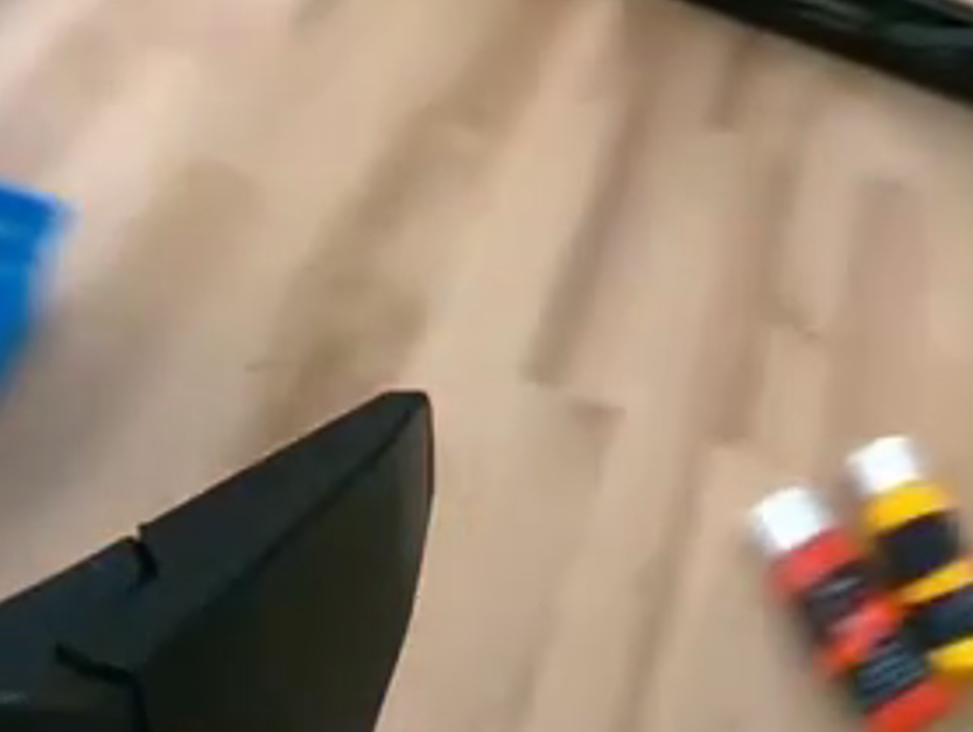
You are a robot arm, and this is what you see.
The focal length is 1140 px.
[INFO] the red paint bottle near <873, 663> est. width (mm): 35
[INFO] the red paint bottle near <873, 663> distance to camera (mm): 415
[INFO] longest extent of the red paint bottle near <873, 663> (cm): 9.9
